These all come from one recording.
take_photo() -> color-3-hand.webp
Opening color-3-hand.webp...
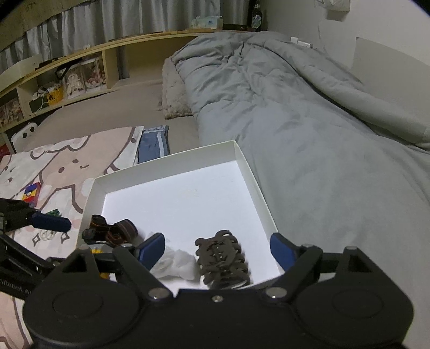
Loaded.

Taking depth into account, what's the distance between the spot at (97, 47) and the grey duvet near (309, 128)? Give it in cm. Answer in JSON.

{"answer_cm": 112.6}

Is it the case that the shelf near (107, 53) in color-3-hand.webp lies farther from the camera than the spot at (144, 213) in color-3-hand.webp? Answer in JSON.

{"answer": true}

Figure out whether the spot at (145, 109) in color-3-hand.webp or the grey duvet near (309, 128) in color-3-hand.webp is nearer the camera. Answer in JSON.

{"answer": "grey duvet near (309, 128) in color-3-hand.webp"}

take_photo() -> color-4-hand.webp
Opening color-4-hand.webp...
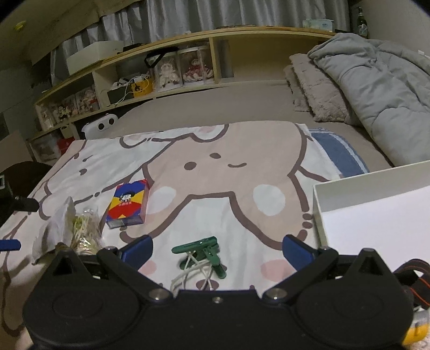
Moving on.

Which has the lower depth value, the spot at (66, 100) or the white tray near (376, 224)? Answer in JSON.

{"answer": "white tray near (376, 224)"}

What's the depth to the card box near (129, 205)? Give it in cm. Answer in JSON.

{"answer_cm": 28.3}

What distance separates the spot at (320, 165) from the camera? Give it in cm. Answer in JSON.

{"answer_cm": 31.2}

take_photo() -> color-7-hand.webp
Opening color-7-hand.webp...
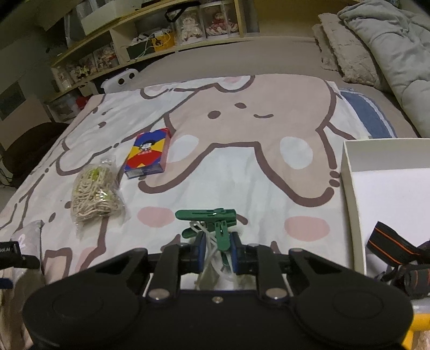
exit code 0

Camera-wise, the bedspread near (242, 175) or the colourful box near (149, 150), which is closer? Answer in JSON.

{"answer": "bedspread"}

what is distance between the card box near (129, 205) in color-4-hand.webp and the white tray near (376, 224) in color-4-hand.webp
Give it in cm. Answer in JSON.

{"answer_cm": 35.0}

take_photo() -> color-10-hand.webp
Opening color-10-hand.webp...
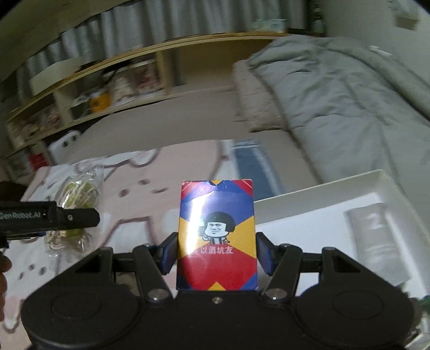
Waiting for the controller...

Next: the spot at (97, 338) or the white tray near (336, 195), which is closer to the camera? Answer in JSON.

{"answer": "spot at (97, 338)"}

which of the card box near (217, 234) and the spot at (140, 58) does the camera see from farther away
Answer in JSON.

{"answer": "spot at (140, 58)"}

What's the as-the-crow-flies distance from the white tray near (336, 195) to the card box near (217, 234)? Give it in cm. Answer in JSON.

{"answer_cm": 24.0}

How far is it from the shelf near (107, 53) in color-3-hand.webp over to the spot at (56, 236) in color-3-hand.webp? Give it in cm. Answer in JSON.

{"answer_cm": 103.6}

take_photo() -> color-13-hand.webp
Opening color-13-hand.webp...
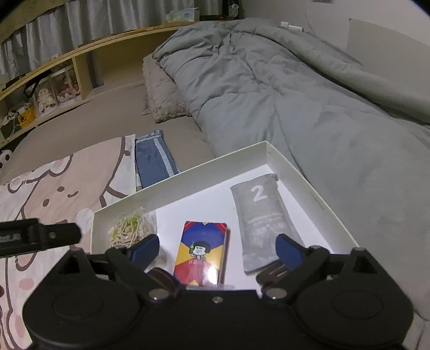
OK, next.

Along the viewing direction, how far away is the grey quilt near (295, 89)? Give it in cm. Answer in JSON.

{"answer_cm": 37.7}

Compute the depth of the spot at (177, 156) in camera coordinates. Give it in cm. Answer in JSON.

{"answer_cm": 48.7}

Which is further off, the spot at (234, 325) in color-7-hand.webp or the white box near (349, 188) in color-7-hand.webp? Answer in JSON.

{"answer": "white box near (349, 188) in color-7-hand.webp"}

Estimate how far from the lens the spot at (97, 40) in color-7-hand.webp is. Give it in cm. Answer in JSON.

{"answer_cm": 88.9}

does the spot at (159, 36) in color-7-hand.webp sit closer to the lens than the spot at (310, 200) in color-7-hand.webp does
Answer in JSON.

{"answer": false}

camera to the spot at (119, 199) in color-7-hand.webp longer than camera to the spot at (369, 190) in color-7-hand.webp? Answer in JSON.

{"answer": true}

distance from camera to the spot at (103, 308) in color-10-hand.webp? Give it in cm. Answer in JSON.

{"answer_cm": 4.2}

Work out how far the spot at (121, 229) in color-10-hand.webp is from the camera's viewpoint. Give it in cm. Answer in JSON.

{"answer_cm": 34.9}

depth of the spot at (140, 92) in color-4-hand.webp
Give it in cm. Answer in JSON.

{"answer_cm": 99.4}

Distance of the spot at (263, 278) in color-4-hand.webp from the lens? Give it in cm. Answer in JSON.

{"answer_cm": 18.9}

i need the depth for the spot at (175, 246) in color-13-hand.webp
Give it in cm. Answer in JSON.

{"answer_cm": 27.6}

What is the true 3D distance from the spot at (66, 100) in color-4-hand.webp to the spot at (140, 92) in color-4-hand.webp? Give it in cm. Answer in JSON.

{"answer_cm": 72.2}

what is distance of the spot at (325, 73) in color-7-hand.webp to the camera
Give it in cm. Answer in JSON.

{"answer_cm": 48.3}

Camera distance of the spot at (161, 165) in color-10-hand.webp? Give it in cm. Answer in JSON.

{"answer_cm": 49.4}

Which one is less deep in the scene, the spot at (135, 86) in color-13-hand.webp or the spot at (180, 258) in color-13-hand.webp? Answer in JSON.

{"answer": "spot at (180, 258) in color-13-hand.webp"}

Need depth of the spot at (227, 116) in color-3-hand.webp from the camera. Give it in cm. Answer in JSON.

{"answer_cm": 49.1}

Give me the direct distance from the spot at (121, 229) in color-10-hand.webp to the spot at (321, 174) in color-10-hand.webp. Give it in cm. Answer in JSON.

{"answer_cm": 42.4}

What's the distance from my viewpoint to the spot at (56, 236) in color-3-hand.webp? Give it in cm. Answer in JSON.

{"answer_cm": 31.7}

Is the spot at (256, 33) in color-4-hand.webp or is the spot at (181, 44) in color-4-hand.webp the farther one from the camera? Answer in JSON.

{"answer": "spot at (181, 44) in color-4-hand.webp"}

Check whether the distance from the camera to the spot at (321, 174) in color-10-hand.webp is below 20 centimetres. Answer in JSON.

{"answer": false}

